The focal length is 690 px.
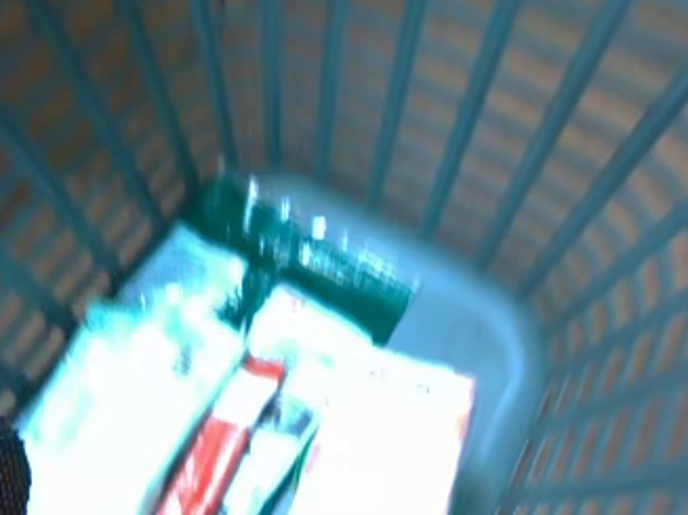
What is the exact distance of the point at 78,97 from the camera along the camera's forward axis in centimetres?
28.6

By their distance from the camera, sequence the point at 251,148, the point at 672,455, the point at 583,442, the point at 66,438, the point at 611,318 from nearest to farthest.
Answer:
the point at 672,455 → the point at 583,442 → the point at 611,318 → the point at 66,438 → the point at 251,148

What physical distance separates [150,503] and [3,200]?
0.481ft

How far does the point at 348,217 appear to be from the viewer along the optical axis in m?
0.395

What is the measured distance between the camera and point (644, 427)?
0.226 m

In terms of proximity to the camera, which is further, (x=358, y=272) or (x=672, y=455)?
(x=358, y=272)

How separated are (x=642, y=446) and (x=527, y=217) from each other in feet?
0.429

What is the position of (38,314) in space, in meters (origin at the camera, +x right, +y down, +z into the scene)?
(-0.142, 0.026, 0.329)

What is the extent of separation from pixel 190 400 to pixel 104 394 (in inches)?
1.55

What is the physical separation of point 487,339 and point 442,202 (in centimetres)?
8.2

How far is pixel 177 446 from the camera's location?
324 mm

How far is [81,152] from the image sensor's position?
30.2 centimetres

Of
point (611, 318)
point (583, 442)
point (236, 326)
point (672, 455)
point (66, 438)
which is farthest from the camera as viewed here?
point (236, 326)

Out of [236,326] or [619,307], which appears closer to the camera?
[619,307]

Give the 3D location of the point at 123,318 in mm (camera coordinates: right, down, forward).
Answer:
(-110, 30, 350)

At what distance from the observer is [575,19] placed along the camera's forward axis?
228mm

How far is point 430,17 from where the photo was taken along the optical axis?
262 mm

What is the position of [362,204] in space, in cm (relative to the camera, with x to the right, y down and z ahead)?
(1.1, -3.0, 39.0)

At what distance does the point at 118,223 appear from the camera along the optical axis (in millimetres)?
351

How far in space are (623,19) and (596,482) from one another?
0.161m

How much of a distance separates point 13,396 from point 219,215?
138 mm

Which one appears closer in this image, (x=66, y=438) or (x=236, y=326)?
(x=66, y=438)

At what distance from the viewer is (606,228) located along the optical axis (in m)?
0.287
